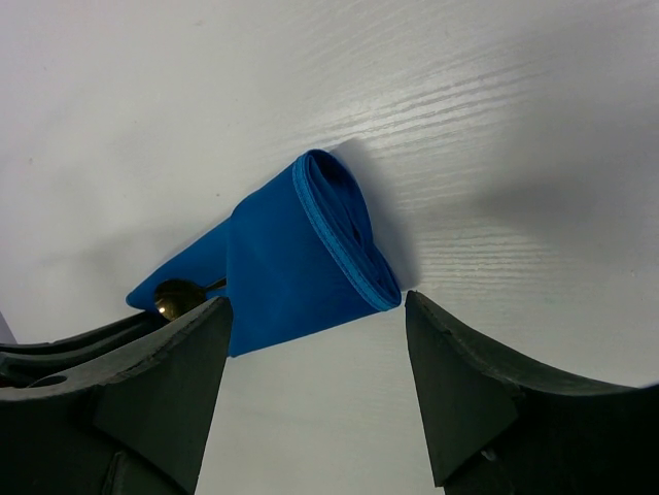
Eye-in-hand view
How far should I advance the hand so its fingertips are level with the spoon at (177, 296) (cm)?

8.6 cm.

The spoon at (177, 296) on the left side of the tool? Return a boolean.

True

